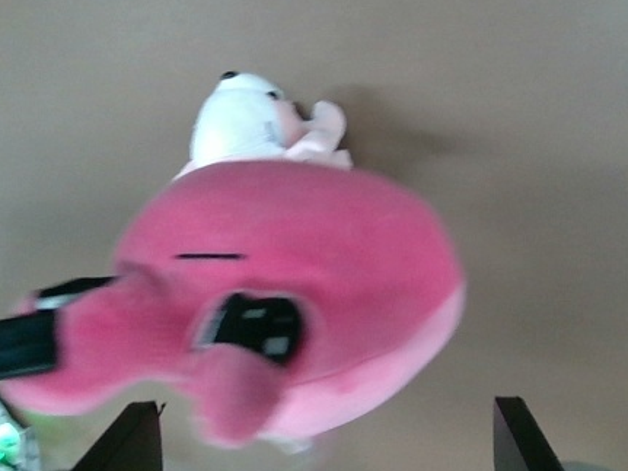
Query: aim check on the toy at [279, 290], tolerance 50 millimeters
[A] Yes [B] No
Result: A
Query: Depth to the toy at [279, 290], please.
[A] 1151 millimeters [B] 214 millimeters [C] 375 millimeters [D] 657 millimeters
Result: B
